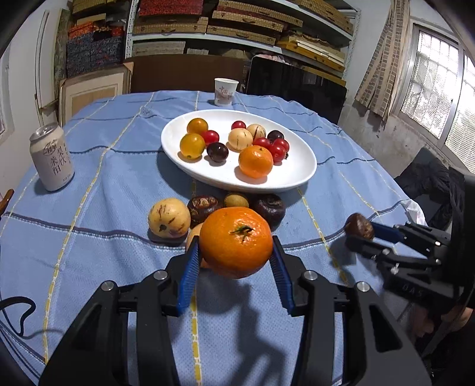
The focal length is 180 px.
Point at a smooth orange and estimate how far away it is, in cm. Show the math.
Position in the image: (234, 236)
Edges: (199, 247), (271, 237)
Apparent span = sqrt((271 - 199)^2 + (247 - 237)^2) = 73 px
Actual span: about 4.3 cm
Depth = focal length * actual span / apparent span = 180 * 4.3 / 73 = 10.6 cm
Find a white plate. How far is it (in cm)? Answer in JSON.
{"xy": [297, 169], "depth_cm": 28.8}
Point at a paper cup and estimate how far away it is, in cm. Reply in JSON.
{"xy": [225, 87], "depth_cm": 46.3}
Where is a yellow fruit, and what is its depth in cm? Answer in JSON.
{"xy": [169, 217], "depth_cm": 15.3}
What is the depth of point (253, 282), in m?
0.156
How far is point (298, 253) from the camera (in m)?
0.187
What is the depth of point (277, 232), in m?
0.206
